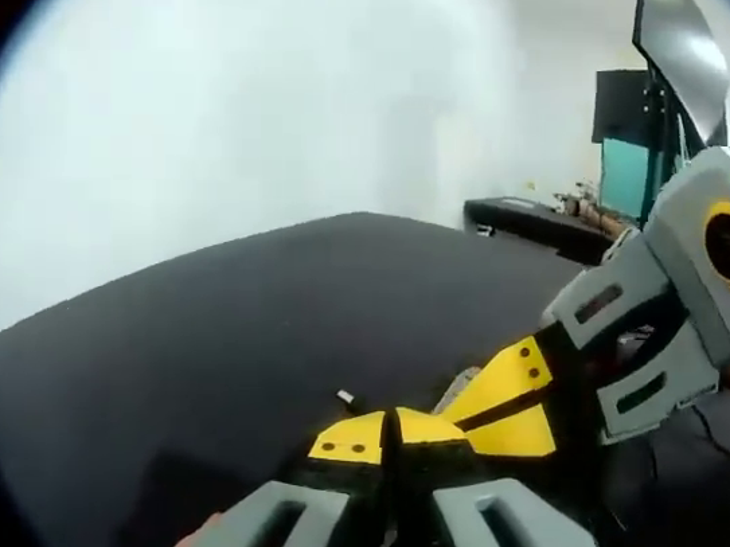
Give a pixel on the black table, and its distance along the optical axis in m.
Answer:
(229,327), 0.196 m

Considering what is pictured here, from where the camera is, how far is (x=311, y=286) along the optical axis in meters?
0.27

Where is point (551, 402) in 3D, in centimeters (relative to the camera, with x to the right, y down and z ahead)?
(6.6, 4.6, 7.8)

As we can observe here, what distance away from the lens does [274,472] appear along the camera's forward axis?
0.310ft

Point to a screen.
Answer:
(678, 30)

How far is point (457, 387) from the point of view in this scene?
0.448ft

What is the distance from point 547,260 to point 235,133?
1.759ft

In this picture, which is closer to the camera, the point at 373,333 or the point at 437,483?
the point at 437,483

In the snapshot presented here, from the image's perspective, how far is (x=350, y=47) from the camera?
451 millimetres

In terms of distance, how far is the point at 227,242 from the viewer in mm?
401

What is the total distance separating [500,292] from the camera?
27.8 centimetres

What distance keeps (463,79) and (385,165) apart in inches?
23.23

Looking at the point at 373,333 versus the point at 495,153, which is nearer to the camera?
the point at 373,333

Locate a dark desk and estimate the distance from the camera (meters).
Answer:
(538,219), 1.076 meters

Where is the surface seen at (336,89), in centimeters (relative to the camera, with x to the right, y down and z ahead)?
(-6.4, -35.9, 47.2)

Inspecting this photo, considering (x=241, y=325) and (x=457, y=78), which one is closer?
(x=241, y=325)

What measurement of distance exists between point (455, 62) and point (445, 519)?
44.40 inches

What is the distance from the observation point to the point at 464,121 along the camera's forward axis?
944 mm

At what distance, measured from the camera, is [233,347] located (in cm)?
17.4

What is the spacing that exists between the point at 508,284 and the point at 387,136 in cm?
50.2
